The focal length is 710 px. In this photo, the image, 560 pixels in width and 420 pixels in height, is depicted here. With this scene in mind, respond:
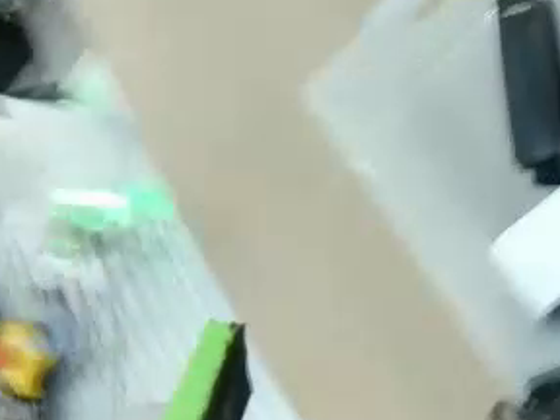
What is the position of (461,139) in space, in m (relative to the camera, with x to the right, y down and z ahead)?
(0.121, -0.047, 0.461)

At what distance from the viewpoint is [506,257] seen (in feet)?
1.209

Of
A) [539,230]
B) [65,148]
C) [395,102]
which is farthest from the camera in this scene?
[65,148]

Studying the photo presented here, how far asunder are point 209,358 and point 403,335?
1.273 feet

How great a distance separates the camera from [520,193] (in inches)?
16.66

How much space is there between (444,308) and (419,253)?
4.2 centimetres

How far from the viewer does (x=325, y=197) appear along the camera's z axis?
54.9 centimetres

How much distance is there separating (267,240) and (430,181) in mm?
168

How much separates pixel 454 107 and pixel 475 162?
0.140 ft

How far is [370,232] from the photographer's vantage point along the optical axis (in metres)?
0.521

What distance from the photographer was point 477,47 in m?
0.454

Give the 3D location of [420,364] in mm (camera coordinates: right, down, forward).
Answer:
(98, 111, 490)

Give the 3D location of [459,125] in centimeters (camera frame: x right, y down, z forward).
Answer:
(12.0, -5.6, 46.3)

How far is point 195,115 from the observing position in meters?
0.659

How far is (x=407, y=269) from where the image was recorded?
1.634ft

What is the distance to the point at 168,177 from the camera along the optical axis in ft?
2.257

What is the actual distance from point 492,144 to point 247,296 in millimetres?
263

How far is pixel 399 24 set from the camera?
496 millimetres

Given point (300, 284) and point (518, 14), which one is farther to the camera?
point (300, 284)

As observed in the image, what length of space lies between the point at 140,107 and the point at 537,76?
1.490 feet

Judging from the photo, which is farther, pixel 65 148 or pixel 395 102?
pixel 65 148

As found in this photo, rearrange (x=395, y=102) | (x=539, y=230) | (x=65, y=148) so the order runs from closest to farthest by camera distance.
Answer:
(x=539, y=230)
(x=395, y=102)
(x=65, y=148)
